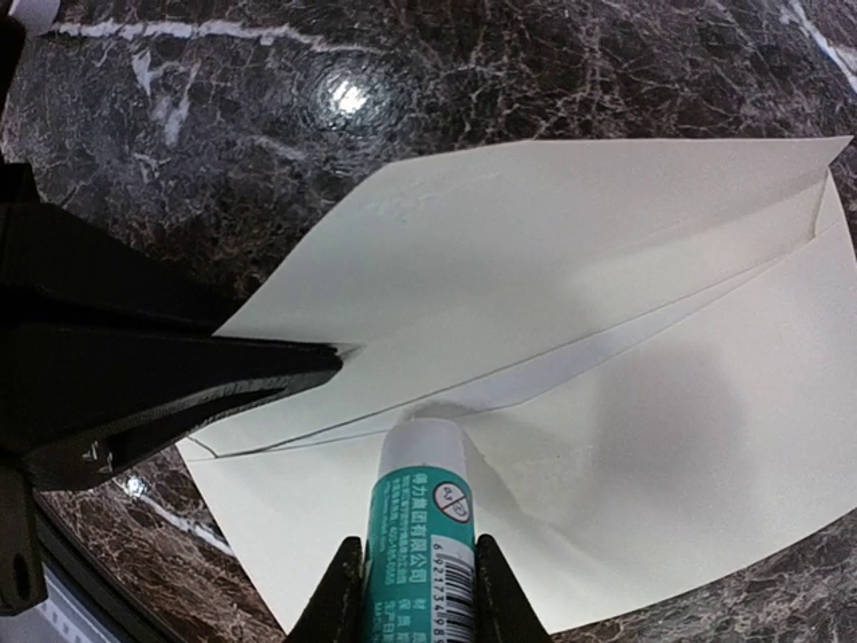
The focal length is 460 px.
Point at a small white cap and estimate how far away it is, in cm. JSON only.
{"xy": [415, 442], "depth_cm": 10.3}
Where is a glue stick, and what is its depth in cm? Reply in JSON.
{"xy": [421, 545], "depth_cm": 7.7}
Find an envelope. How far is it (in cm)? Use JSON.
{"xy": [626, 314], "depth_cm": 10.6}
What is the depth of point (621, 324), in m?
0.11
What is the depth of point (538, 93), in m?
0.10
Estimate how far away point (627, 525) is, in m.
0.11
